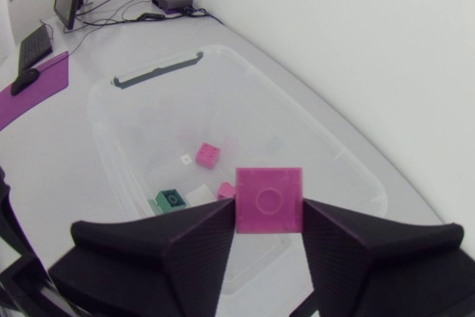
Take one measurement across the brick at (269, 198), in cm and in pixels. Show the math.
Actual size: about 3.0 cm
Endpoints: (269, 168), (269, 232)
Size in pixels = 232 - 168 = 64 px
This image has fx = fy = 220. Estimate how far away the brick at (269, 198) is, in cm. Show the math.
Distance from the camera = focal length * actual size / size in pixels = 220 * 3.0 / 64 = 10.3 cm
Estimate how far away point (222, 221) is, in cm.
7.8
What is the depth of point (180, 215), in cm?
6.5
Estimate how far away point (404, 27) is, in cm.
33.0
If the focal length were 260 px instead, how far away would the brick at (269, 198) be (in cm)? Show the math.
Distance from the camera = focal length * actual size / size in pixels = 260 * 3.0 / 64 = 12.2 cm
